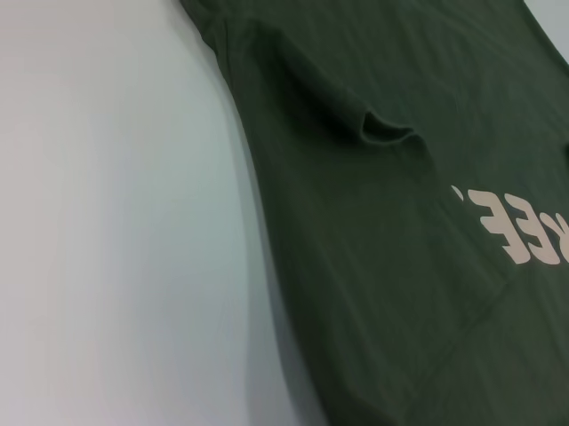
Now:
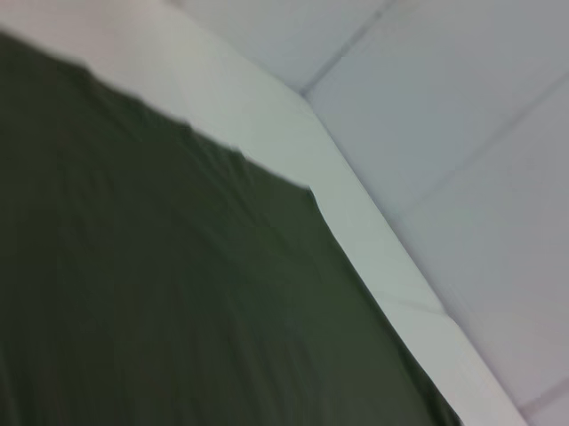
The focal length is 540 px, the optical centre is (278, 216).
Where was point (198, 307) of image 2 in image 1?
[411, 54]
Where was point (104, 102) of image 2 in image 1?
out of view
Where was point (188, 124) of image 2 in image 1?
out of view
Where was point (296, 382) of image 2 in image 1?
[510, 135]
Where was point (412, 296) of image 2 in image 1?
out of view
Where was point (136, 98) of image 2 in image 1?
out of view
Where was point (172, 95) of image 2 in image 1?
out of view
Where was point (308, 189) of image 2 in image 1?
out of view
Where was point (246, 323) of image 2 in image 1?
[458, 77]
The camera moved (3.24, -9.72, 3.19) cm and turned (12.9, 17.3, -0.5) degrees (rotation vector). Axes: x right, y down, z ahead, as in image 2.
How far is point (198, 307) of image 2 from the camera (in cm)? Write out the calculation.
In image 1: (411, 54)
Lens distortion: small
Without the rotation = (411, 54) rotated by (-12.9, -17.3, 0.5) degrees = (244, 184)
Shift in y = 184 - 307 = -123 px
Pixels from centre = 184 - 216 = -32 px
Depth = (focal length * move down - pixels from centre * move ahead) / shift = (540 * (-9.72) - (-32) * 3.19) / (-123) = (-5248.8 - (-102.08)) / (-123) = -5146.72 / (-123) = 41.8 cm
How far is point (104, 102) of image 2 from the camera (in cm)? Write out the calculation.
In image 1: out of view, so can't triangulate
Depth ~ 53.3 cm
